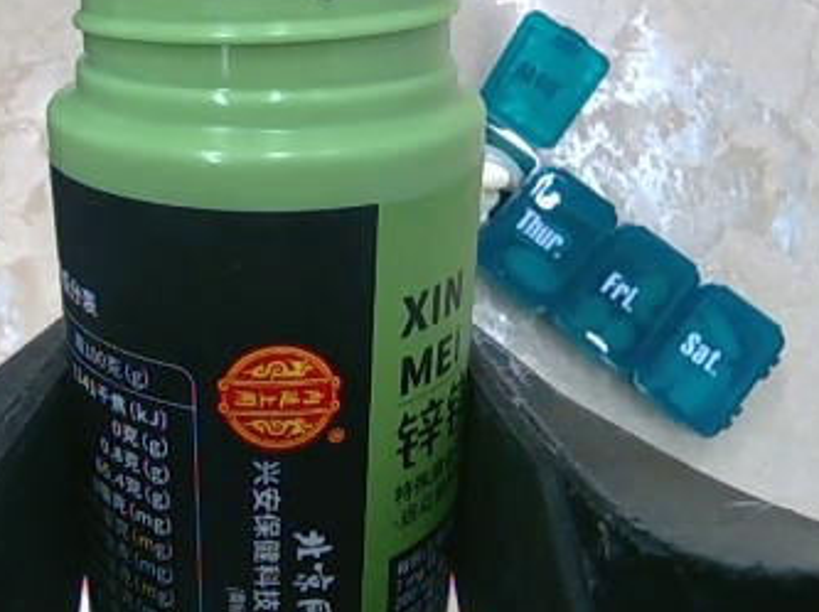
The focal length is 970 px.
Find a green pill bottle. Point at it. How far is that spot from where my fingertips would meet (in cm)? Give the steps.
Where the fingertips would meet: at (271, 338), depth ≈ 14.9 cm
Green pill bottle: at (269, 131), depth ≈ 9.0 cm
Forward = object depth - fingertip depth = 9.0 - 14.9 = -5.9 cm
Right of the fingertips ≈ 0.0 cm
Down from the fingertips ≈ -2.6 cm
Straight-line distance = sqrt(forward^2 + right^2 + down^2) = sqrt((-5.9)^2 + 0.0^2 + (-2.6)^2) = 6.4 cm
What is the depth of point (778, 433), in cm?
29.1
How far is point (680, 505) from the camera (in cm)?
7.8
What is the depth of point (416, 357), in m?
0.10
